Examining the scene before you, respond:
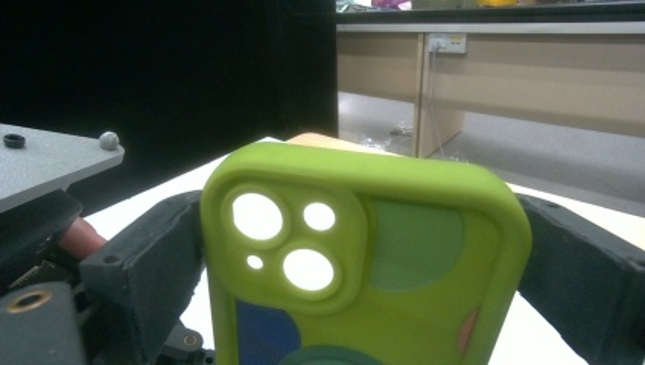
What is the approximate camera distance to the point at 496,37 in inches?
53.09

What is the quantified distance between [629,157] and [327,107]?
159.2 centimetres

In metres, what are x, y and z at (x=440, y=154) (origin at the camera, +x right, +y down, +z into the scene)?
(0.671, -0.162, 1.880)

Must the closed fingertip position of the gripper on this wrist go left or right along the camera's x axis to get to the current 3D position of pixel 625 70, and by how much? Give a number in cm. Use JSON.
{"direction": "right", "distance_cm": 105.2}

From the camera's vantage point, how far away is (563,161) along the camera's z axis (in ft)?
5.609

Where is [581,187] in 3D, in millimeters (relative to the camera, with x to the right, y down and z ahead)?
(1183, 23, 1495)

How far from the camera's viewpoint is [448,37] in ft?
4.770

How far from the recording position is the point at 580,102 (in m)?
1.275

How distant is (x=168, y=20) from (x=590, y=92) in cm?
152.8

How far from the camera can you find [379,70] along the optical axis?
1761 millimetres

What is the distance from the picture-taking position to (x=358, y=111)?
2629mm

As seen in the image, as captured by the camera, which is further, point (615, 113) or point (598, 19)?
point (615, 113)

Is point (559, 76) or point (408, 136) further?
point (408, 136)

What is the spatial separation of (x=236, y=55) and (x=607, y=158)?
1895 mm

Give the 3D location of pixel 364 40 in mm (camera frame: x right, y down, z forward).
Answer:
(220, -750, 1734)

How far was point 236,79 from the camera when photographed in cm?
134.1

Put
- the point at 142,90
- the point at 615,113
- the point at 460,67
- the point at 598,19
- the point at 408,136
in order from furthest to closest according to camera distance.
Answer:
the point at 408,136 > the point at 460,67 > the point at 615,113 > the point at 142,90 > the point at 598,19

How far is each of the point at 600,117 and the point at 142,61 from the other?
1.642 metres

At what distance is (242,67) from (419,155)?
3.466ft

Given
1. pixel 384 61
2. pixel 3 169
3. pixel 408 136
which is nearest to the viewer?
pixel 3 169

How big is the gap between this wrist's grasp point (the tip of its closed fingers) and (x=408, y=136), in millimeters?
2116

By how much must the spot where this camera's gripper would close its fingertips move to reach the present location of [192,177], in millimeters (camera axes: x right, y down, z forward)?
(-198, -15, 369)

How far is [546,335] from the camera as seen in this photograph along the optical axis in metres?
0.230

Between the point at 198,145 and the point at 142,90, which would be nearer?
the point at 142,90

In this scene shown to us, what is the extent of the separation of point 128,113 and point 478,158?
1647mm

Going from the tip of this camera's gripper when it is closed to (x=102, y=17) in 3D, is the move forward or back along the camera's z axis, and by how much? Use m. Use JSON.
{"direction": "forward", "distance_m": 0.770}

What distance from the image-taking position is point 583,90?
1251 mm
